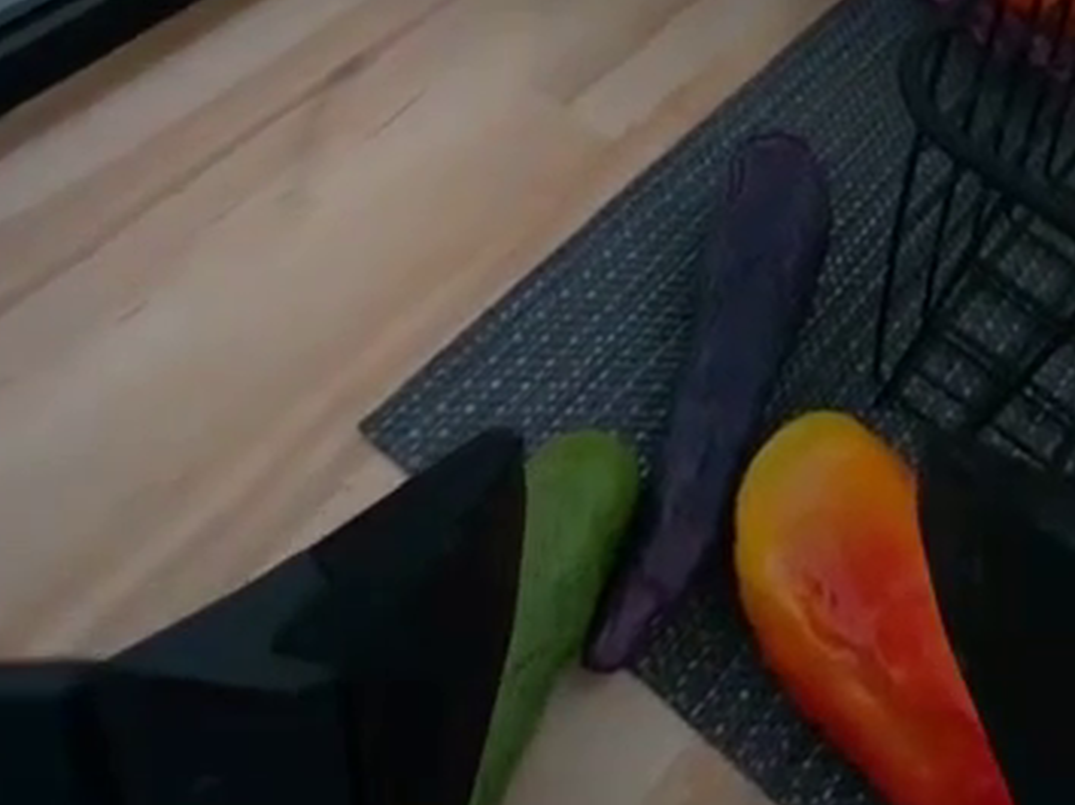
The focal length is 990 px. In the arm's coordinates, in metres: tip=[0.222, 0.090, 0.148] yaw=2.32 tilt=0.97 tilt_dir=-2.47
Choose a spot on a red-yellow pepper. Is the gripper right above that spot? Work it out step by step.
Red-yellow pepper: pixel (836, 590)
Going straight down, the gripper lands at: (621, 766)
Gap right in the image ≈ 0.042 m
Gap up in the image ≈ 0.026 m
Image right, in the arm's axes = (cos(yaw), sin(yaw)) = (cos(2.32), sin(2.32)) = (-0.681, 0.732)
Image up, in the arm's axes = (-sin(yaw), cos(yaw)) = (-0.732, -0.681)
Move = gap right × image right + gap up × image up = 0.042 × (-0.681, 0.732) + 0.026 × (-0.732, -0.681) = (-0.048, 0.013) m
New position = tip + move = (0.222, 0.090) + (-0.048, 0.013) = (0.174, 0.103) m
Length of the move = √((-0.048)² + 0.013²) = 0.050 m
Lined up (within 0.02 m)? 0.050 ≥ 0.02, so no
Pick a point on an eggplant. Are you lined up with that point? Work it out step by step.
Eggplant: pixel (775, 214)
Going straight down, the gripper lands at: (621, 766)
Gap right in the image ≈ 0.038 m
Gap up in the image ≈ 0.137 m
Image right, in the arm's axes = (cos(yaw), sin(yaw)) = (cos(2.32), sin(2.32)) = (-0.681, 0.732)
Image up, in the arm's axes = (-sin(yaw), cos(yaw)) = (-0.732, -0.681)
Move = gap right × image right + gap up × image up = 0.038 × (-0.681, 0.732) + 0.137 × (-0.732, -0.681) = (-0.126, -0.065) m
New position = tip + move = (0.222, 0.090) + (-0.126, -0.065) = (0.096, 0.025) m
Length of the move = √((-0.126)² + (-0.065)²) = 0.142 m
Lined up (within 0.02 m)? 0.142 ≥ 0.02, so no
